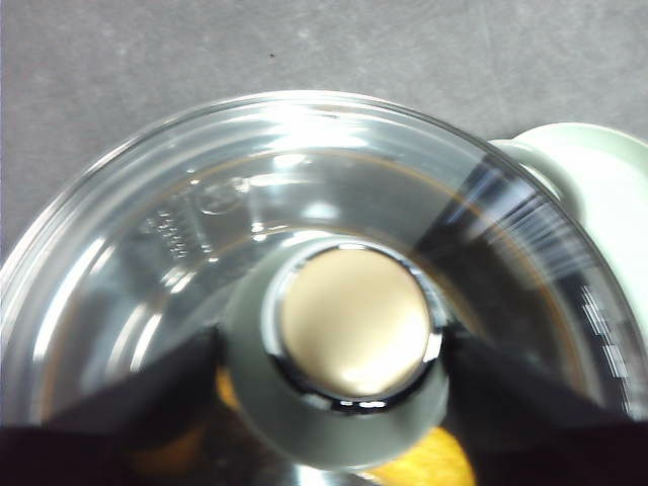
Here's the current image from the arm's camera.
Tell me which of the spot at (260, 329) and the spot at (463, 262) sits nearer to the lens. The spot at (260, 329)
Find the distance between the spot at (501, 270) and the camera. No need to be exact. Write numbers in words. Two hundred three millimetres
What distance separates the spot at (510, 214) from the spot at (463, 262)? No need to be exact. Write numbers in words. Thirty millimetres
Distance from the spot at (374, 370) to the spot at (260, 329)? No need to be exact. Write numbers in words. Thirty-one millimetres
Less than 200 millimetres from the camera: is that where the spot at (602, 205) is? No
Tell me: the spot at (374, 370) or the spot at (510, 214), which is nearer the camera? The spot at (374, 370)
